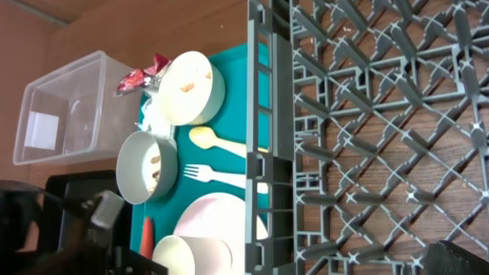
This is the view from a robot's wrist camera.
Looking through the camera, the grey rack at (407, 72) is about 381 mm away.
To reach the grey rack at (407, 72), the hand has to go right.
